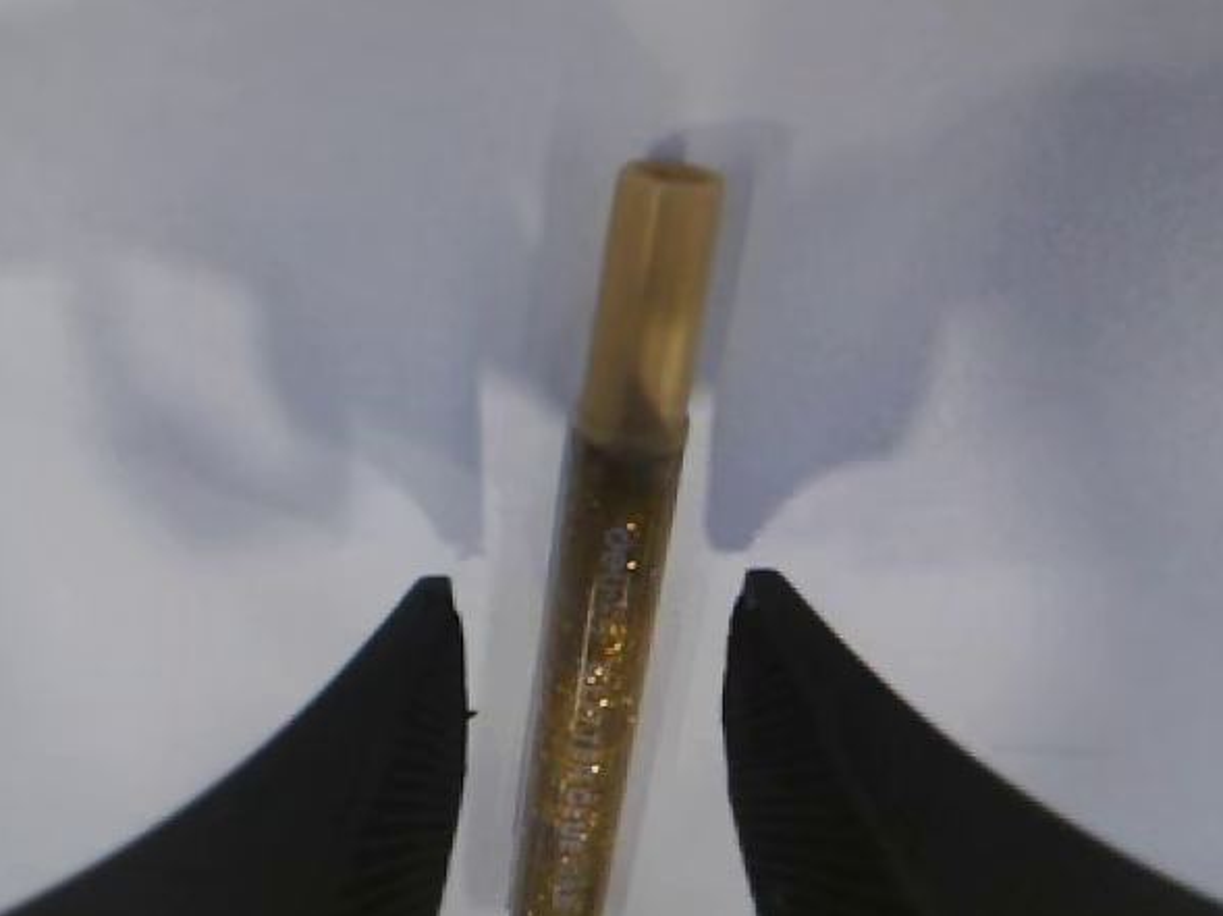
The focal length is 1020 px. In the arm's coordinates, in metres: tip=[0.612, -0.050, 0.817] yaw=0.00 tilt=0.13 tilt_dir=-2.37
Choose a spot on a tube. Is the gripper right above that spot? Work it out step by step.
Tube: at (615, 555)
Where the gripper would land: (592, 572)
Error right in the picture ≈ 0.003 m
Error up in the picture ≈ 0.002 m
Picture right, in the arm's axes = (cos(yaw), sin(yaw)) = (cos(0.00), sin(0.00)) = (1.000, 0.000)
Picture up, in the arm's axes = (-sin(yaw), cos(yaw)) = (0.000, 1.000)
Move = error right × picture right + error up × picture up = 0.003 × (1.000, 0.000) + 0.002 × (0.000, 1.000) = (0.003, 0.002) m
New position = tip + move = (0.612, -0.050) + (0.003, 0.002) = (0.615, -0.048) m
Length of the move = √(0.003² + 0.002²) = 0.004 m
Lined up (within 0.02 m)? 0.004 < 0.02, so yes
